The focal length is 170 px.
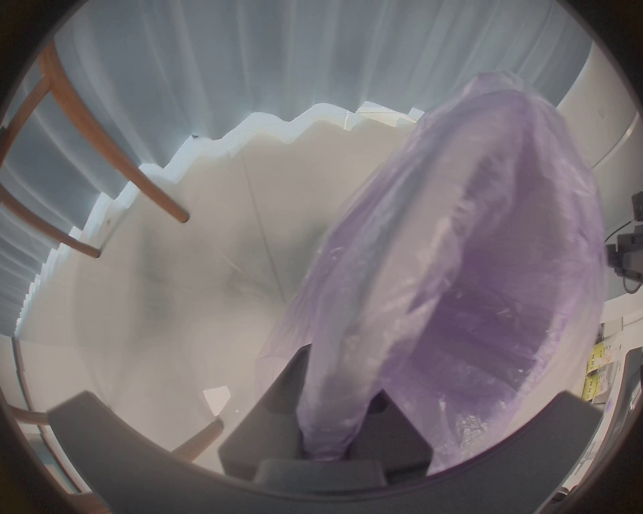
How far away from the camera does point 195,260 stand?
0.301m

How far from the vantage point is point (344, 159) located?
41.4 centimetres

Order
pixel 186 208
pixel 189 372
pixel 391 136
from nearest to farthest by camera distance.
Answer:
pixel 189 372 → pixel 186 208 → pixel 391 136

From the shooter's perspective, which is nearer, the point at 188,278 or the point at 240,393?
the point at 240,393

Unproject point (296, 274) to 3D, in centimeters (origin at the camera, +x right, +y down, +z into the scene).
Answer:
(-4.4, 3.1, 31.1)

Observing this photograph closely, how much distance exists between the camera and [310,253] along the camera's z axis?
0.329 m

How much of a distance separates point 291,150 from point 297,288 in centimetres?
35.7

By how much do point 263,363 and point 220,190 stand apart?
374 mm

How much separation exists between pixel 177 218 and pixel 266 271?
0.235m

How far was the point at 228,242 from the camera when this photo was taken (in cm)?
31.8

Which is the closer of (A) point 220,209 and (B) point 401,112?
(A) point 220,209

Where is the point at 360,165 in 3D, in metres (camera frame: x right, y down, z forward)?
(0.101, -0.237, 0.412)

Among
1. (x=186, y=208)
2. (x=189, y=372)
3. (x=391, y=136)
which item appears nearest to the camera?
(x=189, y=372)

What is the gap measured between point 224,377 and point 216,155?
1.737ft

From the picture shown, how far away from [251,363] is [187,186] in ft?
1.427

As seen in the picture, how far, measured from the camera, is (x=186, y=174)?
36.6cm

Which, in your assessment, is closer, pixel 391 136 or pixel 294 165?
pixel 294 165

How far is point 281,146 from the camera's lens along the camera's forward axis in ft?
1.363

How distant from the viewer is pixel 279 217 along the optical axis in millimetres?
345

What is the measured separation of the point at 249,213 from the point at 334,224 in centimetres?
17.8

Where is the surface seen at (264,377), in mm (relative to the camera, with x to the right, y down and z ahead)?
(-96, 203, 251)

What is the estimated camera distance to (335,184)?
1.258 ft

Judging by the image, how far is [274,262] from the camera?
315 millimetres
